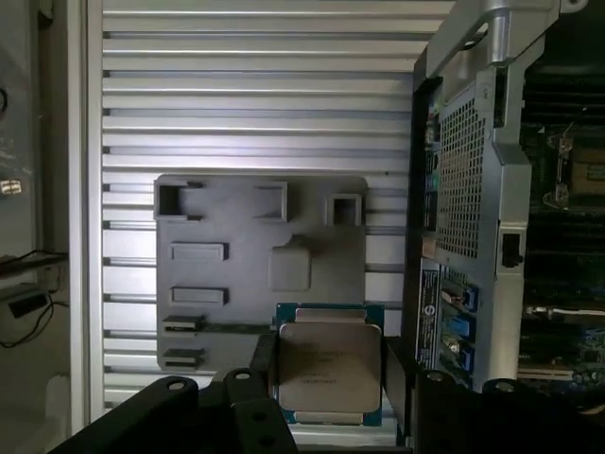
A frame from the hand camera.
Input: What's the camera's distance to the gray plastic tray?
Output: 37.9 cm
